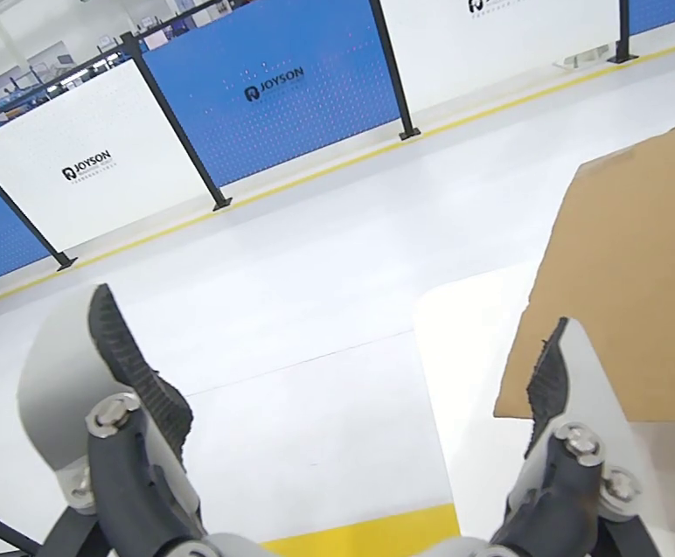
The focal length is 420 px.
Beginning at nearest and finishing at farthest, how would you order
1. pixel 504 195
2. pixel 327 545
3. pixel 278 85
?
pixel 327 545, pixel 504 195, pixel 278 85

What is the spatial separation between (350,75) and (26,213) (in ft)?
8.65

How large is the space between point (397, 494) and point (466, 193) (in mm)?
1403

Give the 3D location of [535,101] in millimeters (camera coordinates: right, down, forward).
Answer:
(1185, -1059, 2512)

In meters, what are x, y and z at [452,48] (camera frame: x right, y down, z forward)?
(0.692, -1.386, 2.546)

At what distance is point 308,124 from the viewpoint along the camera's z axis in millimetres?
2788

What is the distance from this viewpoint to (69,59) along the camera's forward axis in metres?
6.47

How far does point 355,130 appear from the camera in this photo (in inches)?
111.12

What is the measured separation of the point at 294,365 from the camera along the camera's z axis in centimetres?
142.5

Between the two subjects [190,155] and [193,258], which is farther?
[190,155]

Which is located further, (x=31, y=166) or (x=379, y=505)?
(x=31, y=166)

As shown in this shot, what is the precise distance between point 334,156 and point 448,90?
0.85m

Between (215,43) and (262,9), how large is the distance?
34.4 centimetres

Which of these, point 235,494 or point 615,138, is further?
point 615,138

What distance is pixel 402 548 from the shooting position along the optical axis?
0.89 metres

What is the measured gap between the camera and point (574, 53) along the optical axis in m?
2.58

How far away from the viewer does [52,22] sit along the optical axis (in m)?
6.25

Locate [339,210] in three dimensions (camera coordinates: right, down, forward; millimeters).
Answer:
(12, -366, 2281)

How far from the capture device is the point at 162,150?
290.8cm

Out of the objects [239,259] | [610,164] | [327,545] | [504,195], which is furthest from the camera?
[239,259]

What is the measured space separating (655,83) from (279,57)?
2.10 meters

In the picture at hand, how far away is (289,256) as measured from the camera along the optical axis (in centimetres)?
206.0

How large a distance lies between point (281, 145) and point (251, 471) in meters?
2.24
